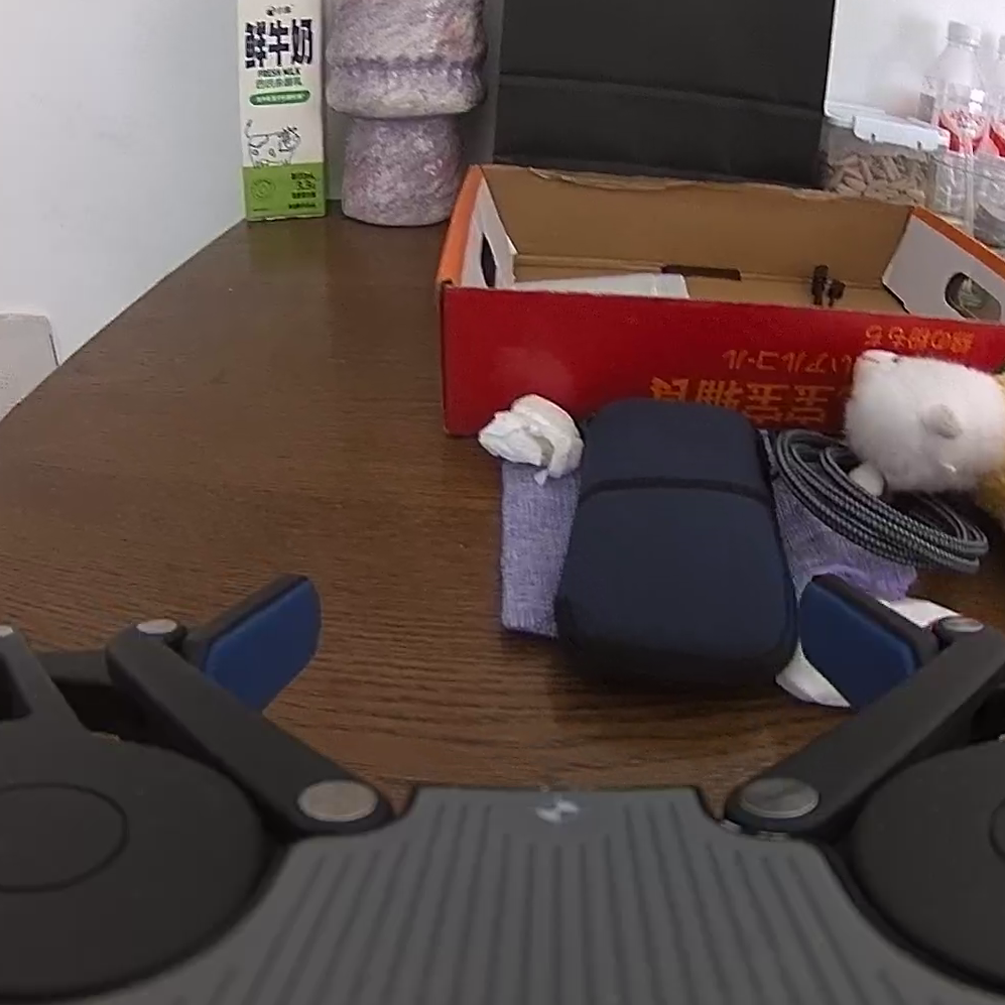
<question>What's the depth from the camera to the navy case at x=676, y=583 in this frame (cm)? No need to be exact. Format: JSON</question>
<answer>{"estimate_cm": 21}</answer>
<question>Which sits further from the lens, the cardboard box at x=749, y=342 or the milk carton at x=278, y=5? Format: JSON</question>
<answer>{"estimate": "milk carton"}</answer>
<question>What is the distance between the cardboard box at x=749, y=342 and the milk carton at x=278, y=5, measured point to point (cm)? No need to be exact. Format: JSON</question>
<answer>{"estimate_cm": 48}</answer>
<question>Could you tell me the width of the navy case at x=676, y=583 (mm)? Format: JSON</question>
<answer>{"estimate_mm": 68}</answer>
